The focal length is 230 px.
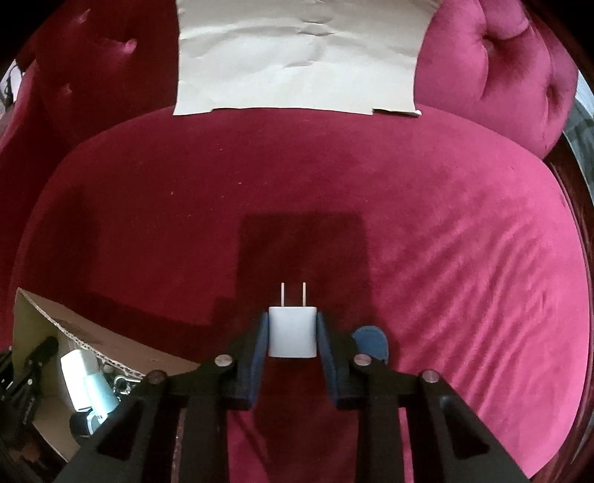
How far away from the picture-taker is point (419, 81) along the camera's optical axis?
0.653 ft

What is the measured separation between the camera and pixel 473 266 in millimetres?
146

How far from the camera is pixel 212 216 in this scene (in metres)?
0.172

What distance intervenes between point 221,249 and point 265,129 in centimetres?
13.2

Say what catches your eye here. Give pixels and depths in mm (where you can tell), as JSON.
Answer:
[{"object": "small white two-prong charger cube", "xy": [293, 330], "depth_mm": 121}, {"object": "box", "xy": [74, 330]}, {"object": "seat", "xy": [464, 260], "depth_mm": 148}]

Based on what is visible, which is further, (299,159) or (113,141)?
(113,141)

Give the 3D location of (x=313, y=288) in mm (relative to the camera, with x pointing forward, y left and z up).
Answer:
(150, -14, -21)

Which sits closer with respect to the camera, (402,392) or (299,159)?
(402,392)

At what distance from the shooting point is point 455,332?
13.3 centimetres

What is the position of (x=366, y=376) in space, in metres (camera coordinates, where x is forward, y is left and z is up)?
(0.070, -0.026, -0.042)

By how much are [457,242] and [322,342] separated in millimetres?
144

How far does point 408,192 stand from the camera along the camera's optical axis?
170 millimetres

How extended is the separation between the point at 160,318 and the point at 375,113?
292 mm

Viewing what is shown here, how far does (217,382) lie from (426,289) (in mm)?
147

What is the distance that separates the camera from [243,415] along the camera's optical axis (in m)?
0.125

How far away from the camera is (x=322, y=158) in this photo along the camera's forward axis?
0.185m

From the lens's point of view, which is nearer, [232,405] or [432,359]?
[232,405]

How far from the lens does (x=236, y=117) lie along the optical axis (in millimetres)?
214
